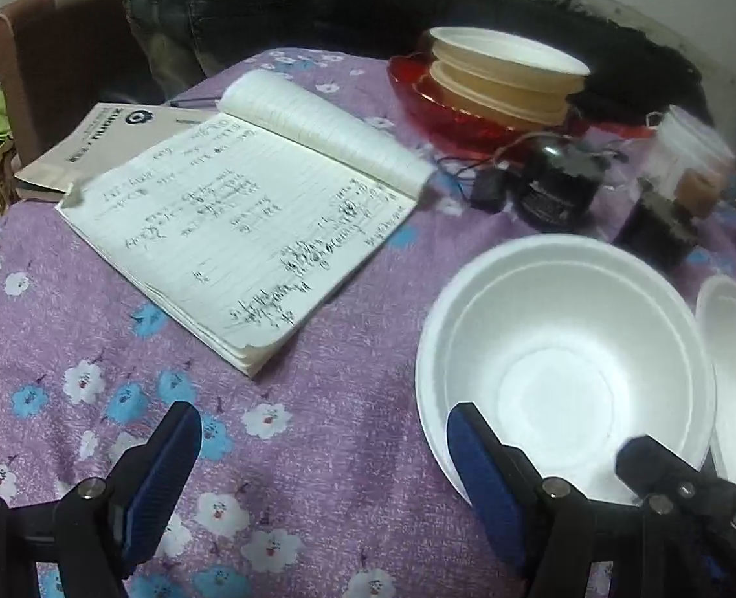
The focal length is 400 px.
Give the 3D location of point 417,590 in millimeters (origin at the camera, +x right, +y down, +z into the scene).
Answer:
(22, 108, 119)

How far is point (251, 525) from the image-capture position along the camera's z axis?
0.13 metres

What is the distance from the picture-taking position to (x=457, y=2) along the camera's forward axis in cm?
95.6

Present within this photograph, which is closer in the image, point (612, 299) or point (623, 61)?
point (612, 299)

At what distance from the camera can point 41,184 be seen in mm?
203

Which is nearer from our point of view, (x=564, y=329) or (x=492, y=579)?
(x=492, y=579)

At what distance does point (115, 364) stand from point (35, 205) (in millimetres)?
160

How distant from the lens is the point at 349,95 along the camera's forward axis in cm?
37.7

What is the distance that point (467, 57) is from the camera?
0.885 ft

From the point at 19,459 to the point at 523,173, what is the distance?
1.136 feet

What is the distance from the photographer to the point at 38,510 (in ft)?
0.18

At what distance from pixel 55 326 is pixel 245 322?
0.11 m

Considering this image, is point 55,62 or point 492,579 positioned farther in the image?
point 55,62

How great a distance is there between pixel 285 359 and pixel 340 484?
0.06 meters

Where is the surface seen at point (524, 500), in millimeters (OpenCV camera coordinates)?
(34, 42, 71)

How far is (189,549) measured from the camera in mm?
117

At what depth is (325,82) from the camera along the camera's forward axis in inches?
15.50

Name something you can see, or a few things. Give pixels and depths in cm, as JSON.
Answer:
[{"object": "purple flowered tablecloth", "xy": [296, 509], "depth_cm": 13.5}, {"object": "red dish", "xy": [423, 101], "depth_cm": 29.2}, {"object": "open notebook", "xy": [244, 211], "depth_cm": 22.6}]
